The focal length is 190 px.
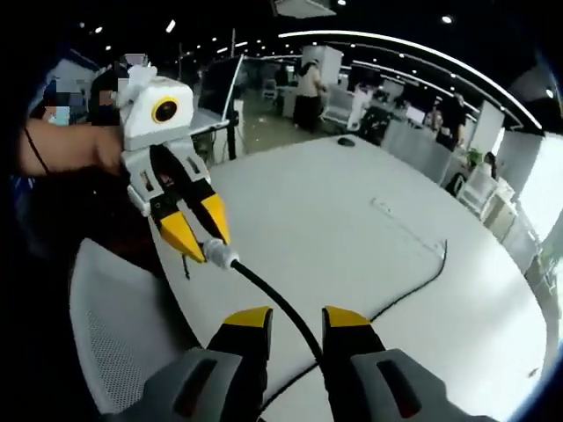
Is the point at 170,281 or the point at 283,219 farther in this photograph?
the point at 283,219

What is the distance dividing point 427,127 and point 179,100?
3.88 meters

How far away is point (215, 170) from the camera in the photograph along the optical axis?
22.65 inches

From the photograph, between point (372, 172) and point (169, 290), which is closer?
point (169, 290)

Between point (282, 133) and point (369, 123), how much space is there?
1554mm

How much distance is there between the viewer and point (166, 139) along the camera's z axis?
14.4 cm

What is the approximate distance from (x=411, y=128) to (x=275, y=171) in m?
0.92

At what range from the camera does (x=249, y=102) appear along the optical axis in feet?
13.85

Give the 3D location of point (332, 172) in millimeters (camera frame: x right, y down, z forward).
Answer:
(154, -168, 659)

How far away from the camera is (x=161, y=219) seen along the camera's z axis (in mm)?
122

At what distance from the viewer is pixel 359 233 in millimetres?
451

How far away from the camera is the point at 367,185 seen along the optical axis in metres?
0.63

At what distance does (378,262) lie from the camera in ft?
1.28

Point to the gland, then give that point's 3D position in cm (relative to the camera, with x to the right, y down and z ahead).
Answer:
(220, 254), at (-5.3, 2.7, 13.2)

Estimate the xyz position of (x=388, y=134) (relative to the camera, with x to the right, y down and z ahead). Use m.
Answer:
(0.615, -0.530, 0.965)

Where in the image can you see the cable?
(281, 301)

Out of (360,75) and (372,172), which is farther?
(360,75)

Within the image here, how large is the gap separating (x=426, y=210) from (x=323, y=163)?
457mm

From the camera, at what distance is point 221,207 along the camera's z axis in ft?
0.53
